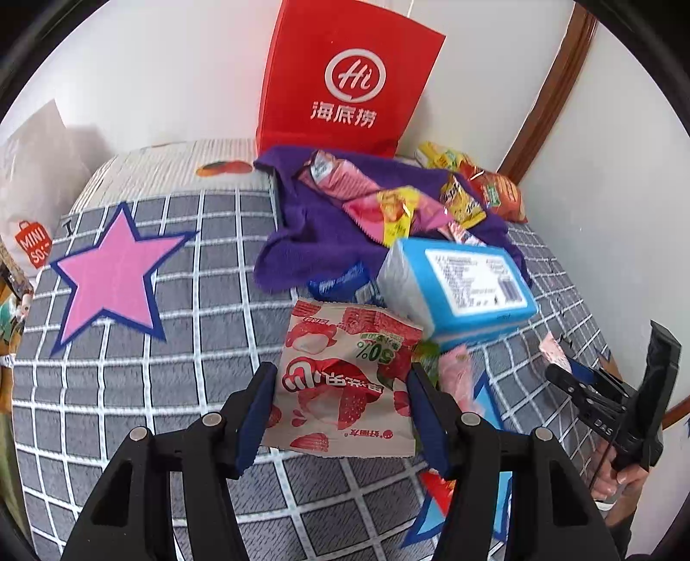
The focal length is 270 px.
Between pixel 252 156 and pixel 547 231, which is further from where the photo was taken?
pixel 547 231

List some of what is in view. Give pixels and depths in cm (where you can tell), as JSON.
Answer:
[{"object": "checked bedspread", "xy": [151, 380], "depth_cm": 14.7}, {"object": "purple cloth", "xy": [311, 225]}, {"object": "red-and-white strawberry snack packet", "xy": [345, 380], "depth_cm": 10.3}]

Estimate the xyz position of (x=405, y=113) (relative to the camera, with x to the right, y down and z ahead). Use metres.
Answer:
(0.100, -0.287, 0.326)

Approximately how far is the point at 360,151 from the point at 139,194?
1.075 ft

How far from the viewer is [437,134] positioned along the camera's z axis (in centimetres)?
49.9

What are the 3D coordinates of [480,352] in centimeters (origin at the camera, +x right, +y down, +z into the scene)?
(14.0, 5.3, 23.4)

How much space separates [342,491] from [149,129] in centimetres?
55.4

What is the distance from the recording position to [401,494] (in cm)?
14.3

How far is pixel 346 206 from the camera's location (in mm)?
289

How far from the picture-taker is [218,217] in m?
0.250

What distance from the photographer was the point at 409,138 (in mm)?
492

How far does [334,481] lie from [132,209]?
0.333 m

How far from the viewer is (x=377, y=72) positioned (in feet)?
0.846

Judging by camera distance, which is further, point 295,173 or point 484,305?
point 295,173

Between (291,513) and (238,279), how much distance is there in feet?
0.608

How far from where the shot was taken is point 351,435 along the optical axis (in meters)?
0.095

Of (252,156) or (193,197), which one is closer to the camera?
(193,197)

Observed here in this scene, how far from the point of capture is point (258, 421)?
3.27 inches
